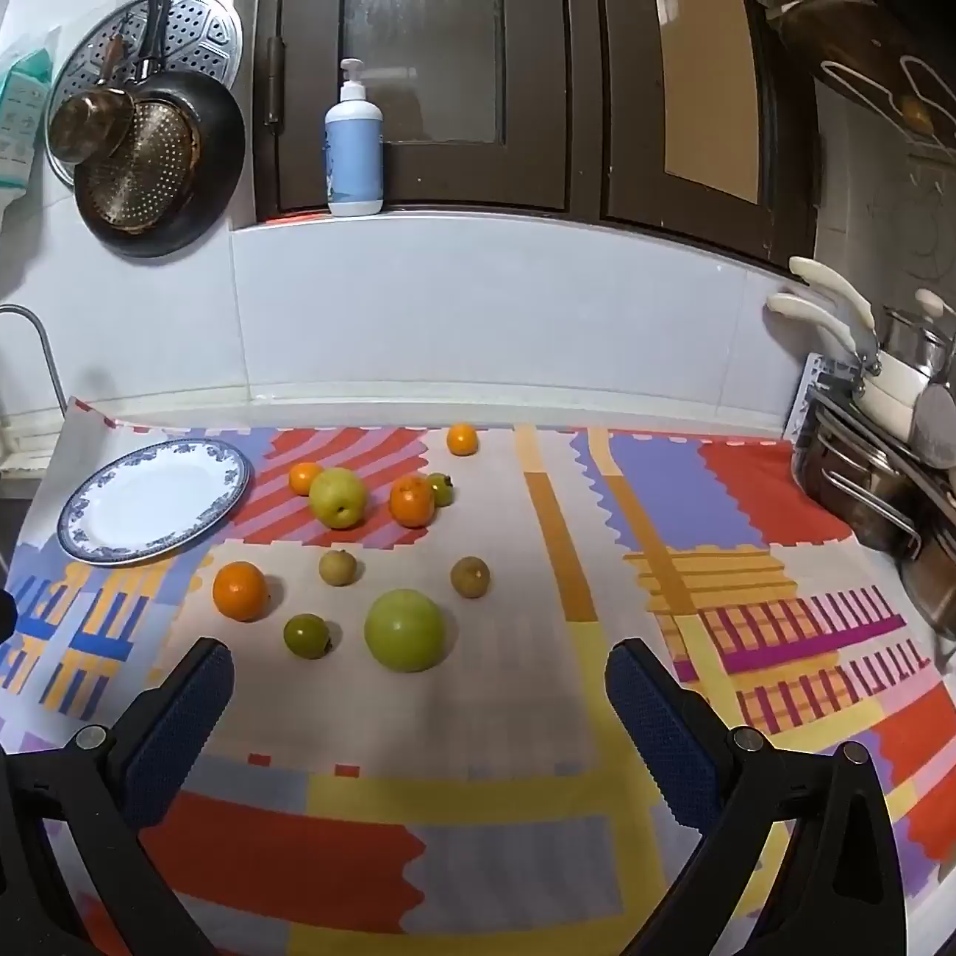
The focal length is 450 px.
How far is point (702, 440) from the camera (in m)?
0.491
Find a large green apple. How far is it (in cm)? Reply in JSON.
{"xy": [403, 625], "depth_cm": 25.2}
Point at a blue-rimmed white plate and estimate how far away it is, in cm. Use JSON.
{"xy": [165, 493], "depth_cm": 41.9}
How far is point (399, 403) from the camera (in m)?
0.492
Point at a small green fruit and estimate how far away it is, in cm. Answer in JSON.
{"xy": [309, 638], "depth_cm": 26.2}
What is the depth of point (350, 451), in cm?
48.3
